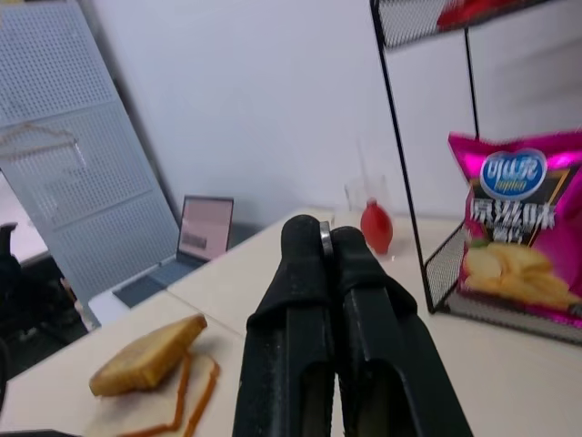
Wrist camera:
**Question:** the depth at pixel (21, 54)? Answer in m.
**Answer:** 1.150 meters

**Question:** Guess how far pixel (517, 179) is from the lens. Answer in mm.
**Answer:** 322 millimeters

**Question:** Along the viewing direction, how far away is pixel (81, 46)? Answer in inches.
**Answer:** 49.2 inches

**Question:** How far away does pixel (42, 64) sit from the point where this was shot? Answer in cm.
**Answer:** 118.6 centimeters

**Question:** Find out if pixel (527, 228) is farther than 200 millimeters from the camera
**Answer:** yes

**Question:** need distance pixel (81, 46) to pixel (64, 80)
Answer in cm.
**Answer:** 13.8 centimeters

